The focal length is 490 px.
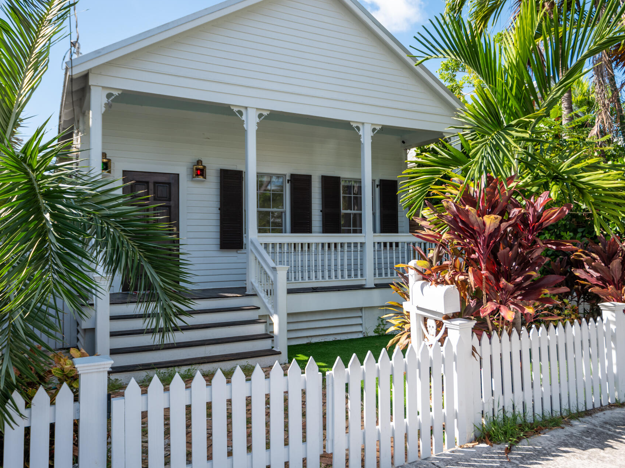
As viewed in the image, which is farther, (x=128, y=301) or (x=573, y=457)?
(x=128, y=301)

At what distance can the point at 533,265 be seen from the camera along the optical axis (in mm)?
4042

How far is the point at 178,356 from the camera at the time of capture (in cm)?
609

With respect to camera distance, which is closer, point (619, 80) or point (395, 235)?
point (395, 235)

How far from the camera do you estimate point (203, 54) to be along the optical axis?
24.3 ft

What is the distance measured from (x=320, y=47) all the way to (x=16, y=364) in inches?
289

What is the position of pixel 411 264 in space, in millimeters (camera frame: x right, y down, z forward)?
(943, 285, 4590)

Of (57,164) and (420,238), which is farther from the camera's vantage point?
(420,238)

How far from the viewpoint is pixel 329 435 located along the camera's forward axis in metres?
3.13

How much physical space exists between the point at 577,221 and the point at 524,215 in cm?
274

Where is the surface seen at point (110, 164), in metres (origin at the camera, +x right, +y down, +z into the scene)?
(-3.34, -1.17, 8.36)

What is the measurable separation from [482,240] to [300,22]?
231 inches

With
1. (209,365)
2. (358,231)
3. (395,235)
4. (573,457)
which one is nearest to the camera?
(573,457)

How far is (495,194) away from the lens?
13.5 ft

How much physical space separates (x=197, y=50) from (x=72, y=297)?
5.95 metres

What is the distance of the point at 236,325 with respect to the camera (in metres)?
6.61

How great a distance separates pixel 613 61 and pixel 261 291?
31.8 ft

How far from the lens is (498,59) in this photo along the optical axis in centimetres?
414

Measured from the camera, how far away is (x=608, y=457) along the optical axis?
3.34 m

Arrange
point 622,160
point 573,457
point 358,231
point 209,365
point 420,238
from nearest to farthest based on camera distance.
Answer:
point 573,457, point 420,238, point 209,365, point 622,160, point 358,231

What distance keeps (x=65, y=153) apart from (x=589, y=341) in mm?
4339

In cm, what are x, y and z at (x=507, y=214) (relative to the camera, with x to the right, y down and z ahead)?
(166, -17, 408)

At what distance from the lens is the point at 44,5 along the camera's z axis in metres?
3.14
